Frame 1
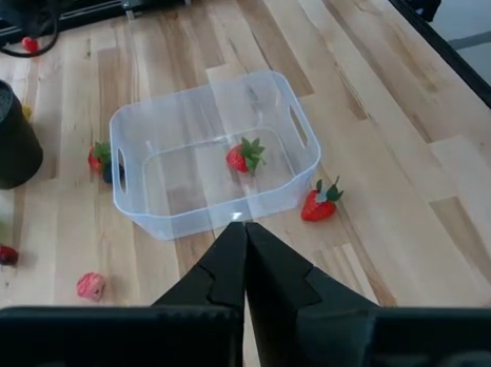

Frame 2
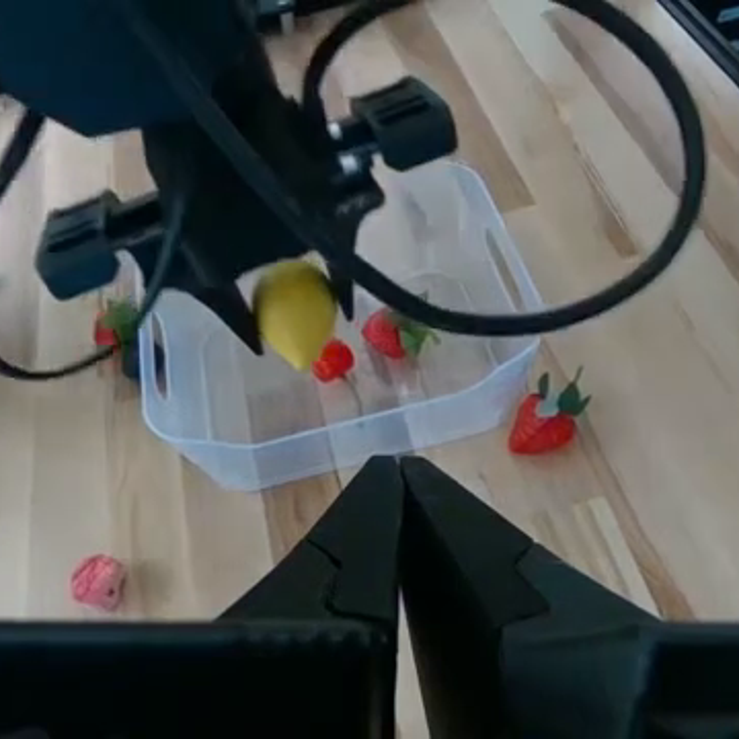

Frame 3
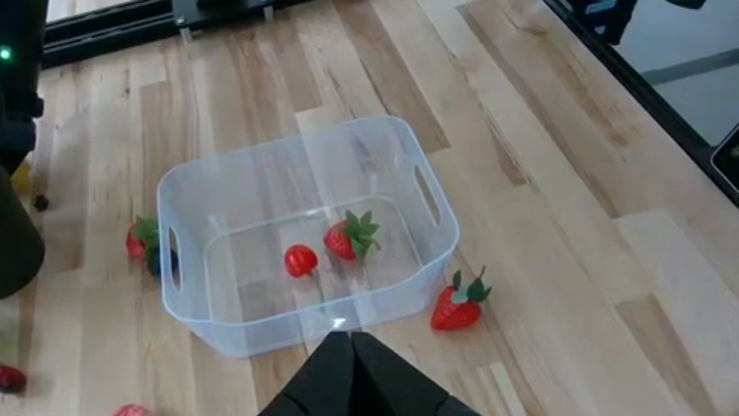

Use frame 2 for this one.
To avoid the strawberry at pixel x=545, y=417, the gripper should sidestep left.
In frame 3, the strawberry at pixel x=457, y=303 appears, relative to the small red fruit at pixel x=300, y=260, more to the right.
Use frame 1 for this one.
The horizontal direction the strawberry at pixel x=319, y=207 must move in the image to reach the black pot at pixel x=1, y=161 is left.
